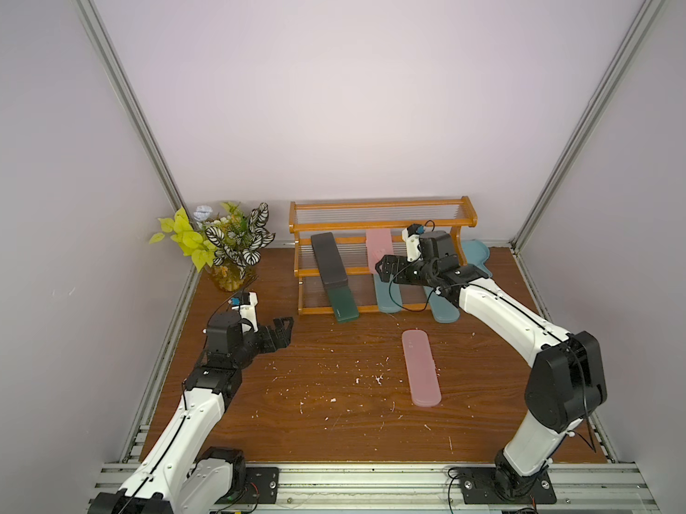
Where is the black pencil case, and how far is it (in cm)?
(333, 272), 94.2 cm
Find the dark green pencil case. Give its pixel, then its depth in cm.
(344, 306), 103.0 cm
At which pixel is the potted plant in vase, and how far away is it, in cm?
(225, 245), 88.0 cm
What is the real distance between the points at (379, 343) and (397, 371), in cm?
9.5
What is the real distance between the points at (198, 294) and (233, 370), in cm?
57.2
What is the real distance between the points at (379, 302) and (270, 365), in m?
0.369
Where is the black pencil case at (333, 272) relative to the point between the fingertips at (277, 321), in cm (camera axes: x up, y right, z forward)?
12.3, 13.8, 10.5
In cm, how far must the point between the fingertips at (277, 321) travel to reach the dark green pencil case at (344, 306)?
25.9
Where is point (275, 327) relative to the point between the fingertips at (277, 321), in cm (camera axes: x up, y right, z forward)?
0.2, 1.2, -9.0
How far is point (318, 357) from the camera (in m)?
0.957
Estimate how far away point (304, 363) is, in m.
0.944
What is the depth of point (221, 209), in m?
1.004
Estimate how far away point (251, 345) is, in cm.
70.7
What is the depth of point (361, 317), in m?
1.031
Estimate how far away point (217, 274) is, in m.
1.046
